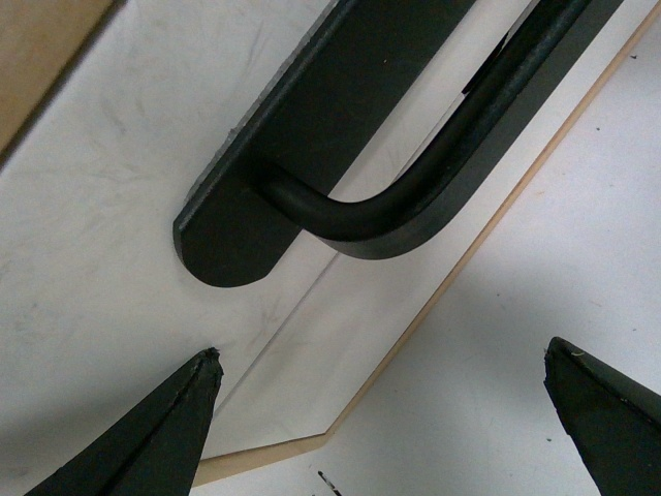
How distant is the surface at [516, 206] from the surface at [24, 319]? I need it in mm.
It's about 224 millimeters.
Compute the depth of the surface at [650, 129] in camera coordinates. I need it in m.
The surface at [650, 129] sits about 0.208 meters away.
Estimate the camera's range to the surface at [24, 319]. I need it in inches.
Its depth is about 2.6 inches.
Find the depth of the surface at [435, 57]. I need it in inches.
The surface at [435, 57] sits about 4.2 inches away.
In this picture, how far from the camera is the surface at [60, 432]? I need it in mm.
Approximately 85 millimeters.
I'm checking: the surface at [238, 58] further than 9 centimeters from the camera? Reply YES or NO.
NO
